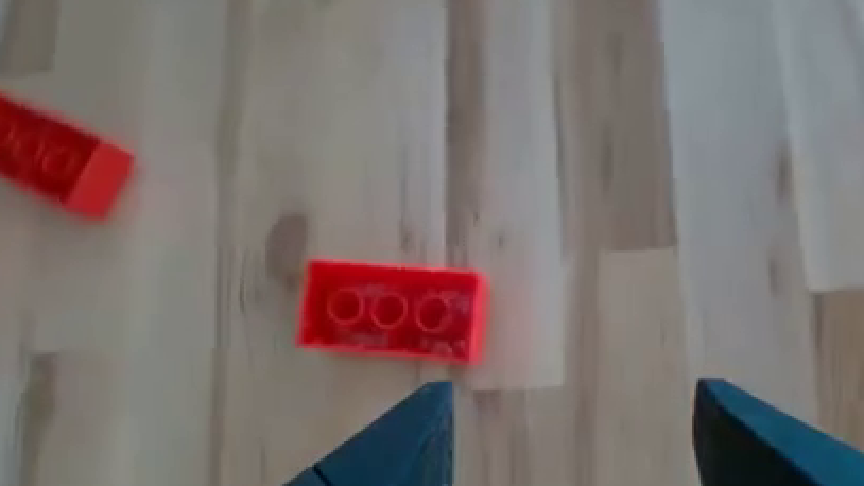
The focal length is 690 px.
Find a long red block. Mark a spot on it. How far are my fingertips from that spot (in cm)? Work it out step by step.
Where the fingertips would meet: at (582, 408), depth ≈ 10.9 cm
Long red block: at (28, 147), depth ≈ 27.5 cm
Ahead = object depth - fingertip depth = 27.5 - 10.9 = 16.6 cm
Right of the fingertips ≈ -20.7 cm
Down from the fingertips ≈ -7.6 cm
Total distance = √(ahead² + right² + down²) = √(16.6² + (-20.7)² + (-7.6)²) = 27.6 cm
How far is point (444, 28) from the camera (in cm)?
28.7
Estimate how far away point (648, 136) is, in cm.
26.7
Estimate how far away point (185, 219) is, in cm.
28.5
